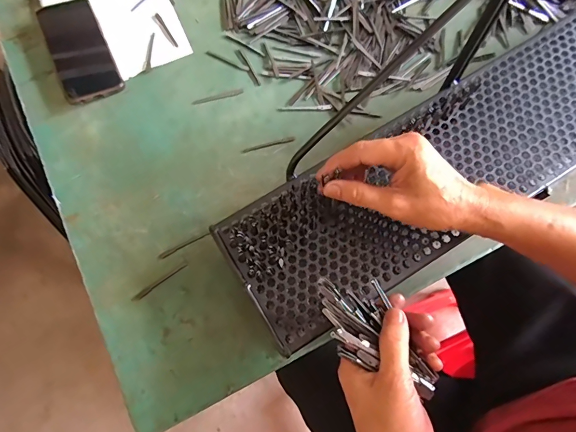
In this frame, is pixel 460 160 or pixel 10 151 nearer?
pixel 460 160

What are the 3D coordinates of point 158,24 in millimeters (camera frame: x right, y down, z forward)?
(-186, -274, 528)

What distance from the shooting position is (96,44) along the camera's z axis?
0.51 meters

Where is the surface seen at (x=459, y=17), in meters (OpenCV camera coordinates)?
(0.230, -0.268, 0.496)

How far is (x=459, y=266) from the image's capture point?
1.361 ft

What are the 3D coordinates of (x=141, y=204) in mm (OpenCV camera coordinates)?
(-181, -14, 454)

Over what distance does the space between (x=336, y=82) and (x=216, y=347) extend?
362 millimetres

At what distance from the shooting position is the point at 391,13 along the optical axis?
52.0 cm

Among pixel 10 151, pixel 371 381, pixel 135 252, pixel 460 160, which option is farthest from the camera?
pixel 10 151

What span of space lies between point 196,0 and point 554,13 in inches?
19.90

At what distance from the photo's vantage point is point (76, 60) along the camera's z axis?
1.633 feet

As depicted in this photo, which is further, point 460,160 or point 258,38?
point 258,38

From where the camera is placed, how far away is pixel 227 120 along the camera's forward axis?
0.48 metres

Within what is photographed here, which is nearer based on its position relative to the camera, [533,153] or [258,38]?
[533,153]

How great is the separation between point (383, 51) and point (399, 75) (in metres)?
0.04

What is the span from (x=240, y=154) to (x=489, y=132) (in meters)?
0.28

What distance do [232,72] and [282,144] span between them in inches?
5.25

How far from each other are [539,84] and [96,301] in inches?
21.58

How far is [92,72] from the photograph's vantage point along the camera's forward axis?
49.3 cm

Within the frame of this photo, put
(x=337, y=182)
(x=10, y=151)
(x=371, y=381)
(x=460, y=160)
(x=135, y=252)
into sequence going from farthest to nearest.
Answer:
(x=10, y=151)
(x=135, y=252)
(x=460, y=160)
(x=337, y=182)
(x=371, y=381)

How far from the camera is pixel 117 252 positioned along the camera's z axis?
17.10 inches

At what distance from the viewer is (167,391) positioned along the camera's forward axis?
389 millimetres

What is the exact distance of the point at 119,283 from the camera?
42.1 cm
